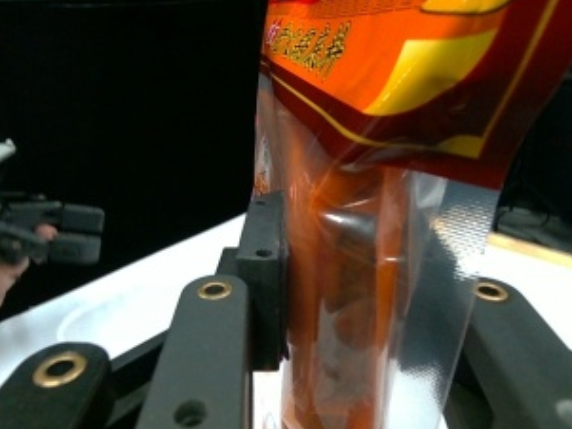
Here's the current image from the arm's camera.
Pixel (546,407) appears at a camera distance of 2in.
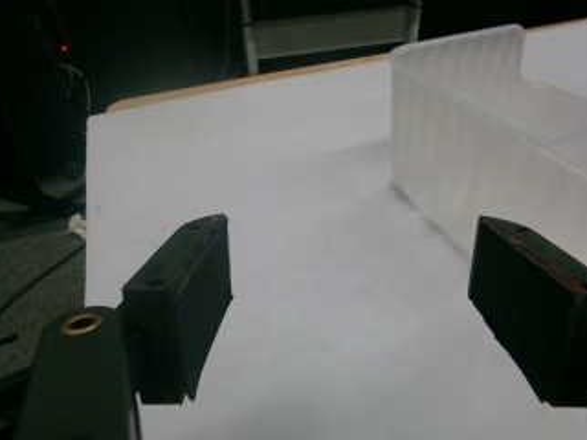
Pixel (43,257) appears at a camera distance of 48in.
